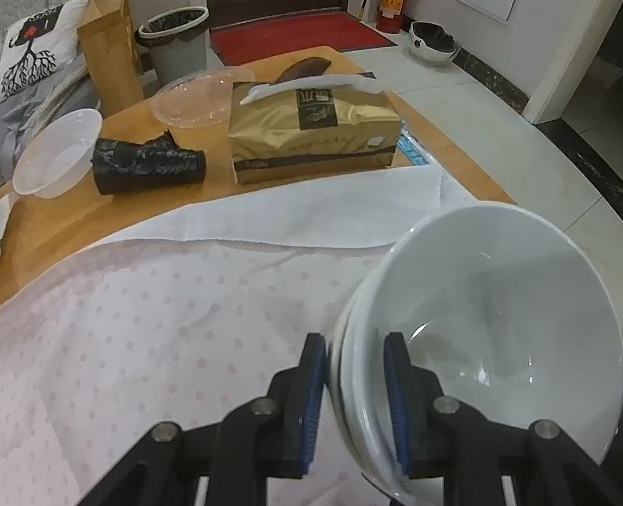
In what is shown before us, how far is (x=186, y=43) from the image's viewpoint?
0.890m

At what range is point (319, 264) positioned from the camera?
0.248 meters

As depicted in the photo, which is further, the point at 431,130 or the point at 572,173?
the point at 572,173

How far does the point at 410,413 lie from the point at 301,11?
1.960 metres

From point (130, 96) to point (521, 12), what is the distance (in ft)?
4.502

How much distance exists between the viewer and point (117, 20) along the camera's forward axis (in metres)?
0.505

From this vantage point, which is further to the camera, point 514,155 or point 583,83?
point 583,83

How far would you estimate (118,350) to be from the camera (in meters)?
0.211

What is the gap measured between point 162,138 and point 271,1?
1.562 metres

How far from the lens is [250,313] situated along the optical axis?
0.227 m

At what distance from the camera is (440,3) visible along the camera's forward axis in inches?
45.02

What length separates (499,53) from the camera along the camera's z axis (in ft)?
3.438

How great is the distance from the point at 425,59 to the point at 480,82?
0.272 m

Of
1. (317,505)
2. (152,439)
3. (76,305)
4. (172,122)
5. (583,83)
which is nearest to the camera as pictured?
(152,439)

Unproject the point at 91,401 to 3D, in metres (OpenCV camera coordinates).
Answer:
(-0.168, 0.107, 0.189)

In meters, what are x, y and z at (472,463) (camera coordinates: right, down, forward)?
(0.032, 0.045, 0.053)

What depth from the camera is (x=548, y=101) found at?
0.965 metres

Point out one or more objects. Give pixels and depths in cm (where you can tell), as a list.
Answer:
- gold tissue pack (313, 133): 25.2 cm
- wooden table (58, 220)
- pink dotted tablecloth (139, 340): 21.7 cm
- clear plastic bowl (58, 152)
- clear lid (199, 98)
- black crumpled bag (150, 163): 26.6 cm
